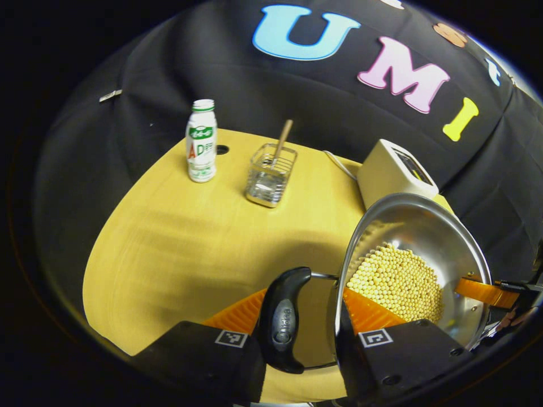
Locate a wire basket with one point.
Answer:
(270, 181)

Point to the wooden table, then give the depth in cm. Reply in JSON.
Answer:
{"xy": [179, 237], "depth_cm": 28.2}

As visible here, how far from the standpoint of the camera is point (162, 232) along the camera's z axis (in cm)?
28.2

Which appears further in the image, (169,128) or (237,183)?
(169,128)

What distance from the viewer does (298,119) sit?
0.572m

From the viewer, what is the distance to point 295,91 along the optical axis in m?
0.495

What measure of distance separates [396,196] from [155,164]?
523mm

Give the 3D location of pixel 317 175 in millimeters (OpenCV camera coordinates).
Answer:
(127, -90, 492)

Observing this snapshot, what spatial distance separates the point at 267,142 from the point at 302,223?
0.373 m

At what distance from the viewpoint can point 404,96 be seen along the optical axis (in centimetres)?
41.5

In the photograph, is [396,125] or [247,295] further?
[396,125]

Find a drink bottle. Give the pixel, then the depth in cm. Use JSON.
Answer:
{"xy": [201, 141], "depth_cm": 31.4}

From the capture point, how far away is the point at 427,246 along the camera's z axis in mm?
178

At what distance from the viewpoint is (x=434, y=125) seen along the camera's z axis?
1.460ft

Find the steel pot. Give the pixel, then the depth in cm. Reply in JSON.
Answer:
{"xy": [417, 231], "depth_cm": 18.0}

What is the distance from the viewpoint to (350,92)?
1.529 feet

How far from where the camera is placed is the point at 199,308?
20.4cm

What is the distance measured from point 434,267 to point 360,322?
0.216 meters

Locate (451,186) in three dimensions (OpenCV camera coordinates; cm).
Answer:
(96.4, -11.8, 61.5)

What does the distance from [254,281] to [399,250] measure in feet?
0.708
